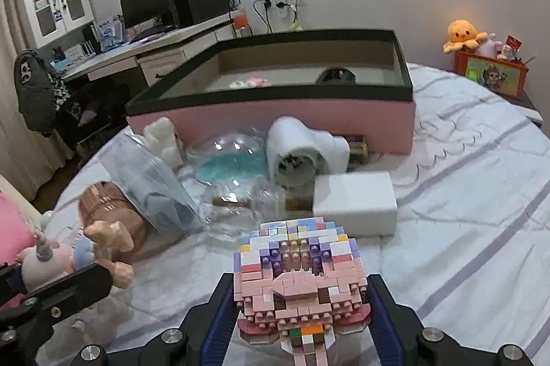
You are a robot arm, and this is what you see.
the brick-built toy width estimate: 0.05 meters
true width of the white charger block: 0.05 meters
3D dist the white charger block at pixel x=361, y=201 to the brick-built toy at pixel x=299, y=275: 0.08 meters
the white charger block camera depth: 0.17 meters
